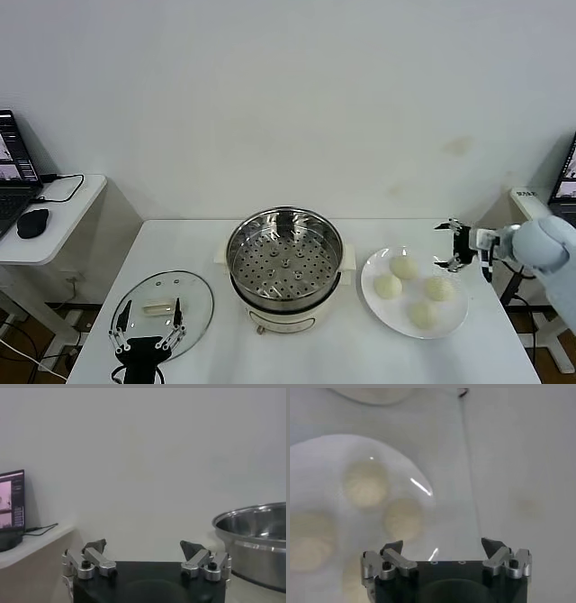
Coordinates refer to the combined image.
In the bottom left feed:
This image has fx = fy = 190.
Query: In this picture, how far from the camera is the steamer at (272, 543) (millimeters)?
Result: 261 mm.
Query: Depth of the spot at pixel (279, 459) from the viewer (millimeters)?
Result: 624 mm.
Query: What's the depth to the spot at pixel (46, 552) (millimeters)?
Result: 783 mm.
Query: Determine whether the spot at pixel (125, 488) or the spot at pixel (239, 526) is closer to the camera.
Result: The spot at pixel (239, 526).
